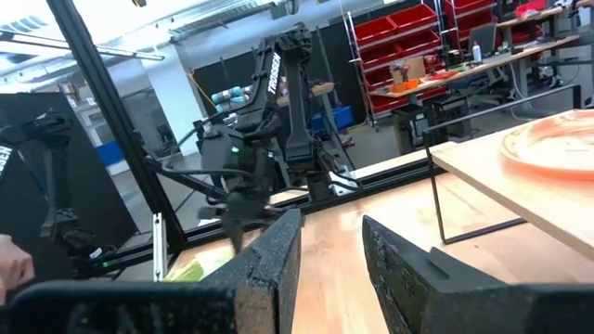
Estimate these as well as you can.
How far should the end effector advance along its axis to be level with the orange plate seen at (x=548, y=148)? Answer: 7.8 inches
Which side of the fingers is the orange plate seen at (x=548, y=148) on, and how far over? Answer: 9.6 inches right
